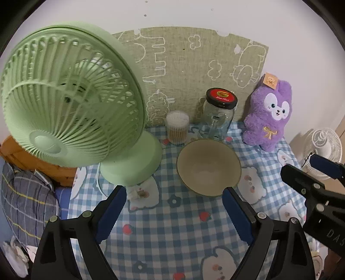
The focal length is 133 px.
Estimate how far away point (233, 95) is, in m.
0.259
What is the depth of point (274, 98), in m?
0.252
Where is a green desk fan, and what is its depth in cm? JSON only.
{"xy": [71, 97], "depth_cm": 6.7}
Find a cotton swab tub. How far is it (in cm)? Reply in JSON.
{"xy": [177, 127], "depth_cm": 30.3}
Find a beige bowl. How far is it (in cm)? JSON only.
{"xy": [208, 167], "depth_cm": 27.8}
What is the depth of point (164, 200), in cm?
26.5
